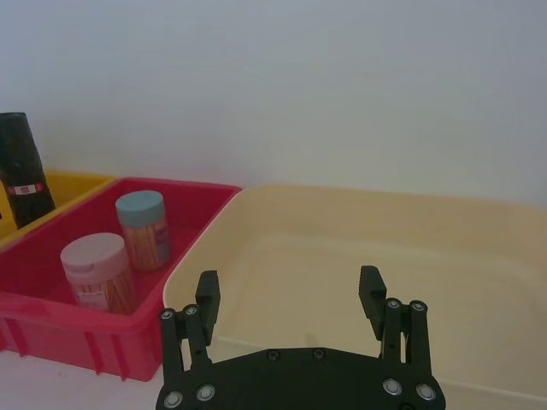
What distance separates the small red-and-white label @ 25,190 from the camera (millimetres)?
Approximately 403 mm.
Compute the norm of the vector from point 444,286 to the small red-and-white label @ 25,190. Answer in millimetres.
About 491 mm.
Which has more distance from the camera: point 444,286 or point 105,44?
Point 105,44 is the farther one.
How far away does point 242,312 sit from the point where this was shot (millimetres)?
That's 328 mm.
